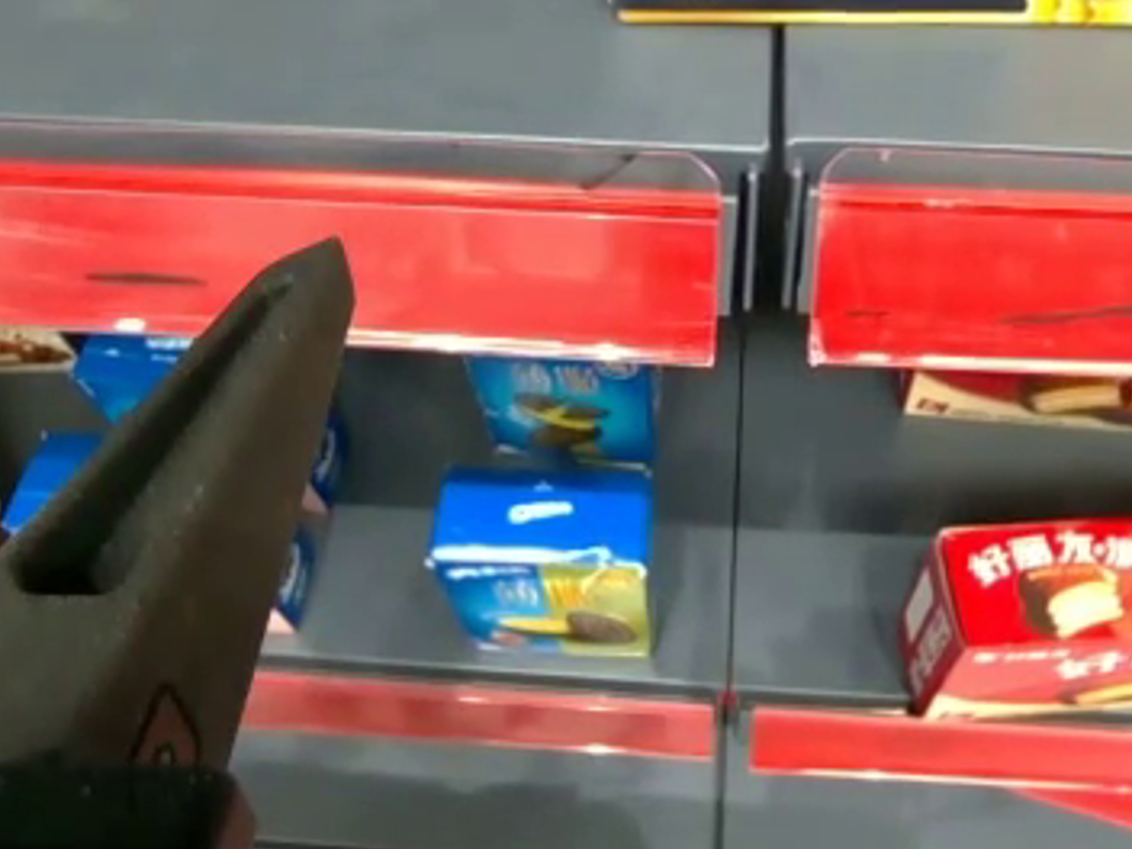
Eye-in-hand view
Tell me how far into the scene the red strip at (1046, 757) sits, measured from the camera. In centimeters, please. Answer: Somewhere near 53.9 centimetres.
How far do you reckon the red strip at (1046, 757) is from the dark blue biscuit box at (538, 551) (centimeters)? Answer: 28.8 centimetres or so.
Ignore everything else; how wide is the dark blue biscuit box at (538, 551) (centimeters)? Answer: Around 9.9 centimetres across.
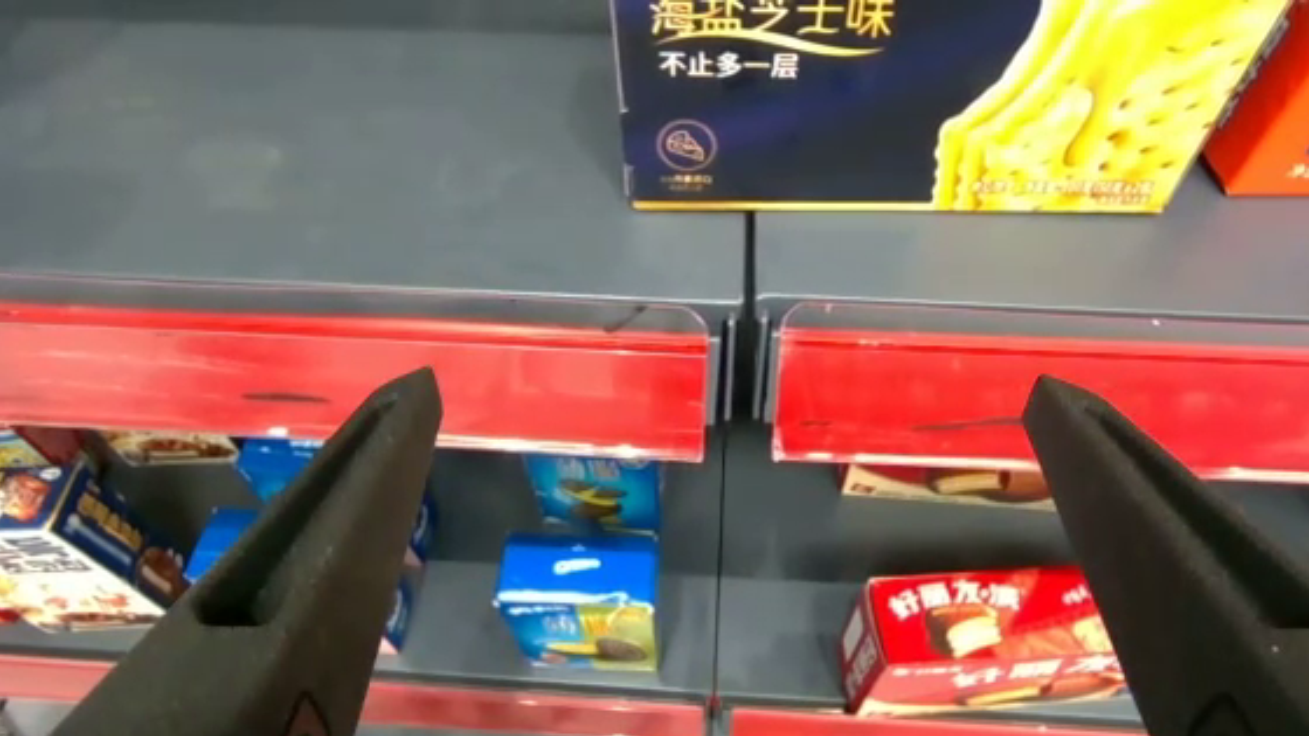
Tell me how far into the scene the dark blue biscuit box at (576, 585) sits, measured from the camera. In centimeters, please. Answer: Somewhere near 47.2 centimetres.
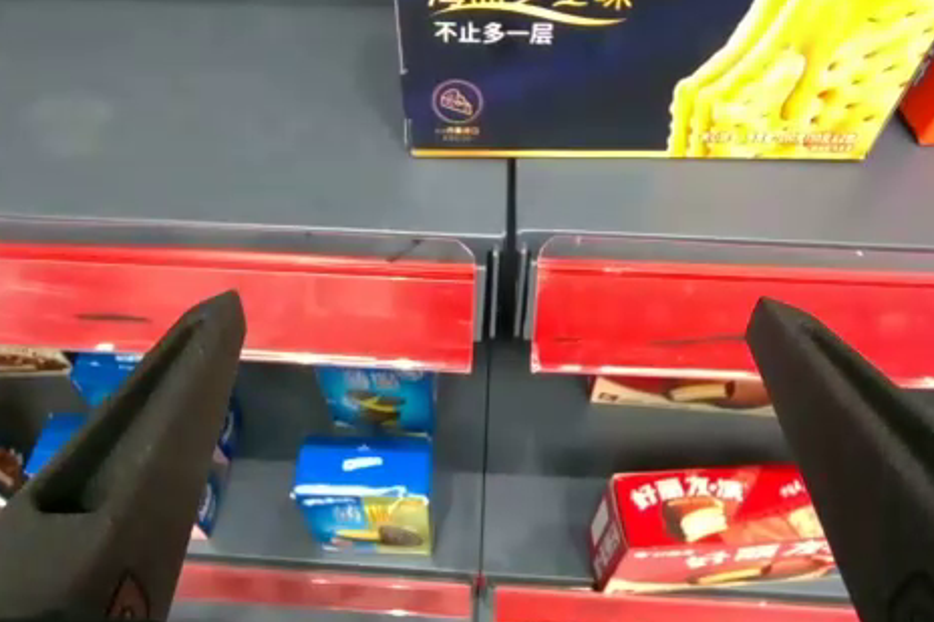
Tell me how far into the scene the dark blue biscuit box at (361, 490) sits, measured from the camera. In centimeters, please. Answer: Somewhere near 46.9 centimetres.
